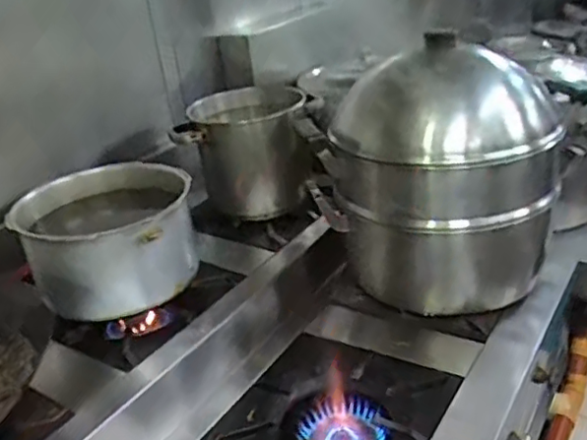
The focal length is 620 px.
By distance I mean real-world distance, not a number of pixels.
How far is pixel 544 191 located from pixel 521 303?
0.709 ft

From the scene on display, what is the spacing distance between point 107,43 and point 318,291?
749mm

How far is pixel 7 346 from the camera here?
0.867 m

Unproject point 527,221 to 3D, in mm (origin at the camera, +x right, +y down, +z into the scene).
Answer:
(408, 3, 1076)

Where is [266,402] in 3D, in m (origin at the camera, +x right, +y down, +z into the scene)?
(-0.043, 0.292, 0.988)

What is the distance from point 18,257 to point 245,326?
0.414 metres

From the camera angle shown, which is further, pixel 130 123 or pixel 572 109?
pixel 130 123

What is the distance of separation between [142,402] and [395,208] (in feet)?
1.717

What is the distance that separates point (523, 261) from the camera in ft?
3.844

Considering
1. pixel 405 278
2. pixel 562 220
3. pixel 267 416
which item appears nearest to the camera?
pixel 267 416

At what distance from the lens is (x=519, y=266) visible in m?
1.176

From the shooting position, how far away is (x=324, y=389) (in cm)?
100.1

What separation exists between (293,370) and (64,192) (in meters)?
0.497

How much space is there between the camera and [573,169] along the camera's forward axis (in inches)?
48.97

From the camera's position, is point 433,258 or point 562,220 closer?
point 433,258

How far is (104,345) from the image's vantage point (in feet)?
3.626

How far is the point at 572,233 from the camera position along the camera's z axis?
145.0 cm

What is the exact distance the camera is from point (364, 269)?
1.169 meters

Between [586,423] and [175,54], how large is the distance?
1.584 meters

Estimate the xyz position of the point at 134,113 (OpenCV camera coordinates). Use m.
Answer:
(-0.392, -0.262, 1.523)

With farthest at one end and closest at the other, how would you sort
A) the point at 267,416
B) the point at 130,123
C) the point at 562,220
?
the point at 130,123 > the point at 562,220 > the point at 267,416

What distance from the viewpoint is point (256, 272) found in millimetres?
1197

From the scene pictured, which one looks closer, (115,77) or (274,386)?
(274,386)
